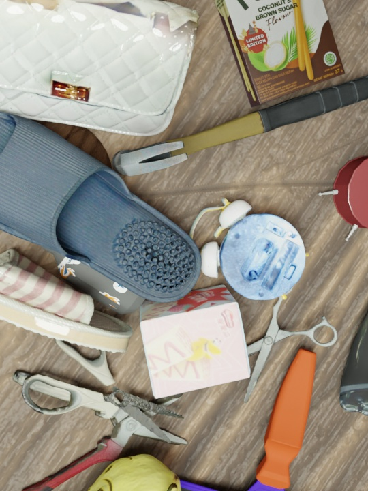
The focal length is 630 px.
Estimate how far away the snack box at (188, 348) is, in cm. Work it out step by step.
Edge pixels: (144, 350), (244, 330)
True size: about 10.2 cm
Size in pixels = sqrt((244 - 144)^2 + (350 - 330)^2) = 102 px
Depth = focal length * true size / size in pixels = 630 * 10.2 / 102 = 63.0 cm
